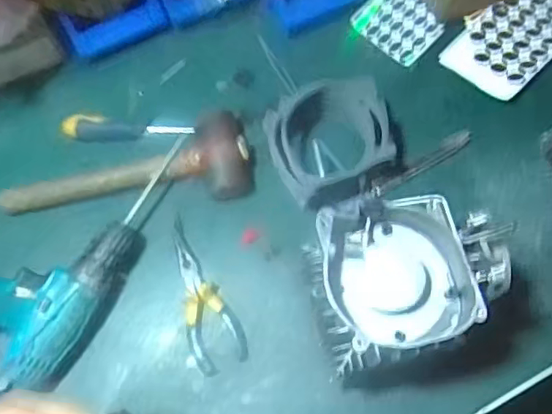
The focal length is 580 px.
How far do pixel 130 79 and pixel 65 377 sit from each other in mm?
361

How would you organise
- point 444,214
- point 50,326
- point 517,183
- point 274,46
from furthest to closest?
point 274,46 → point 517,183 → point 50,326 → point 444,214

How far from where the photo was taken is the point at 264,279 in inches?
25.45

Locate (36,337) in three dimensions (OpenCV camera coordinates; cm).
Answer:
(-23.8, 13.0, 59.2)

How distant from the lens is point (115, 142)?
2.322ft

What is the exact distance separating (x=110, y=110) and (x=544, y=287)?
0.553m

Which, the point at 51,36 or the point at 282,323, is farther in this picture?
the point at 51,36

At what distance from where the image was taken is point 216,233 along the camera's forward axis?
2.198 ft

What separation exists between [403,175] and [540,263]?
0.184 m

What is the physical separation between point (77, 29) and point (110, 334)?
365 millimetres

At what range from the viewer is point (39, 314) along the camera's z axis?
591mm

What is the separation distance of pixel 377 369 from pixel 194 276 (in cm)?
21.9

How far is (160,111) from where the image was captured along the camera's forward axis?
72.0 cm

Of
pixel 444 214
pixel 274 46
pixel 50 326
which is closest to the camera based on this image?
pixel 444 214

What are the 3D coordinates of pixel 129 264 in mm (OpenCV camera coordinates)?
(-162, 64, 657)

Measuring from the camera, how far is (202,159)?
691 mm

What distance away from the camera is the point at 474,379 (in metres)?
0.617

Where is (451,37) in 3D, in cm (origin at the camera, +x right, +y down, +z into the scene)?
(22.6, -21.8, 73.8)

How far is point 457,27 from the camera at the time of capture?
29.33 inches

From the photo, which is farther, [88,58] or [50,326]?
[88,58]

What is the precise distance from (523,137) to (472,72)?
0.339 feet

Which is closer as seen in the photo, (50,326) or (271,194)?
(50,326)

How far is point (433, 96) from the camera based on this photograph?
2.317ft
